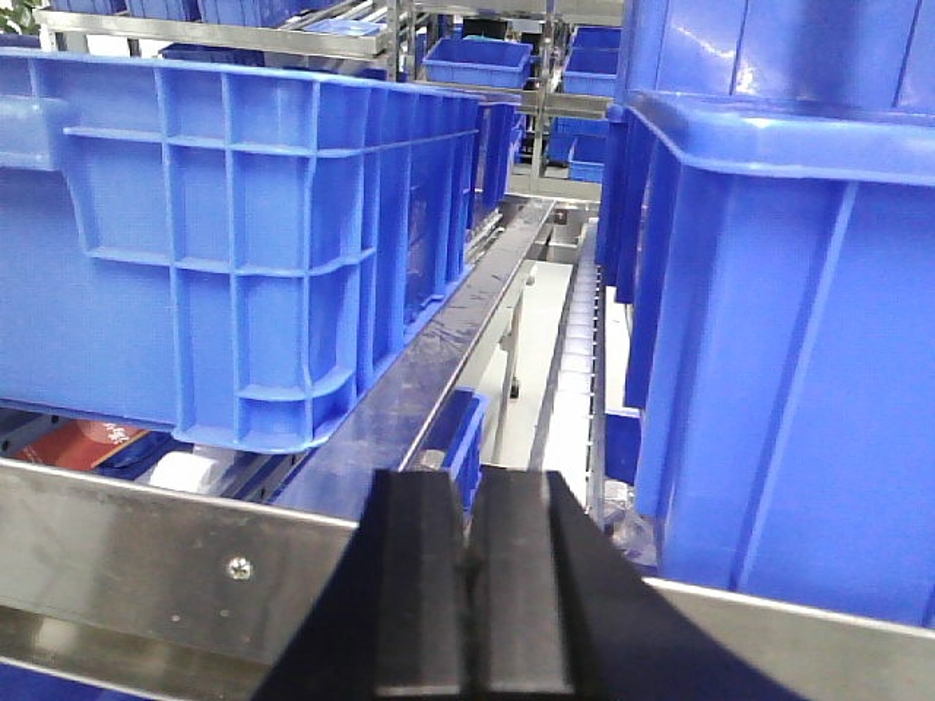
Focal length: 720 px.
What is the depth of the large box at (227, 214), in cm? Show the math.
True size ≈ 15.9 cm
Edges: (205, 443), (242, 68)
Size in pixels = √((242 - 205)² + (443 - 68)²) = 377 px
Distance = focal length · true size / size in pixels = 720 · 15.9 / 377 = 30.4 cm
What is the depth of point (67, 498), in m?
0.264
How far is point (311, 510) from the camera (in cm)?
27.0
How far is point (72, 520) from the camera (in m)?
0.264
